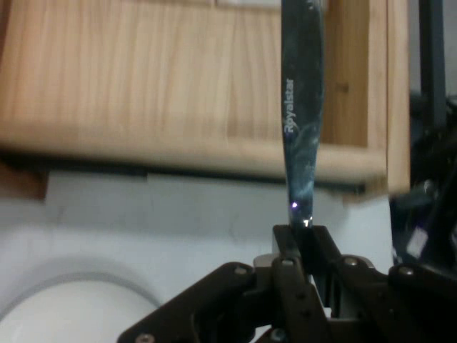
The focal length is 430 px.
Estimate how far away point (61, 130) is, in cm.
31.7
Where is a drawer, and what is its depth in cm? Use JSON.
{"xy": [142, 79], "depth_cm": 42.5}
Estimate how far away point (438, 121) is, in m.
0.383
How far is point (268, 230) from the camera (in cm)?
41.7
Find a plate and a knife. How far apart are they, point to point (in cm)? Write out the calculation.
Plate: at (58, 307), depth ~ 38.3 cm
Knife: at (300, 128), depth ~ 16.8 cm
Difference across the image ~ 22.4 cm
Depth difference = 38.3 - 16.8 = 21.5 cm
Distance = sqrt(difference across the image**2 + depth difference**2) = sqrt(22.4**2 + 21.5**2) = 31.0 cm
